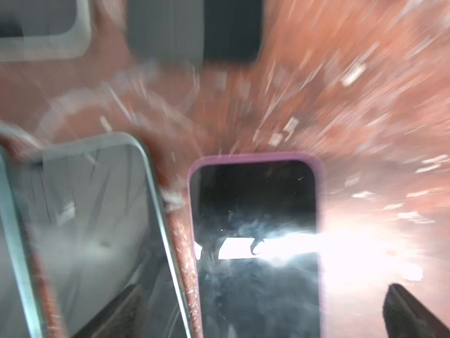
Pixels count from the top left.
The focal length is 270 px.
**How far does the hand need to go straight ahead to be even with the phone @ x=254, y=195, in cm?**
6.6 cm

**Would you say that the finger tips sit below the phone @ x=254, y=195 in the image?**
yes

